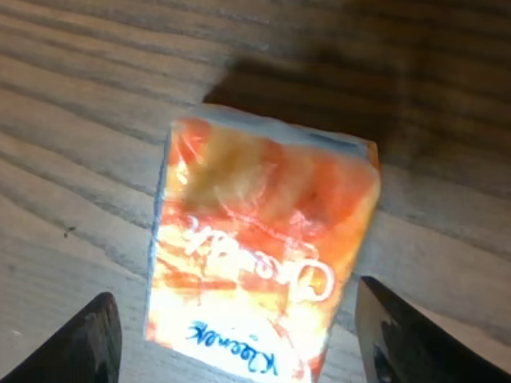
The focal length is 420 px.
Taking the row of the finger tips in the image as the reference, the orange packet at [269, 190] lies above it.
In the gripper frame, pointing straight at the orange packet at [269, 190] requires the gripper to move up.
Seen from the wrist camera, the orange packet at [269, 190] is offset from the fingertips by 1.1 cm right.
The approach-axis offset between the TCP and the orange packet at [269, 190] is 1.5 cm.
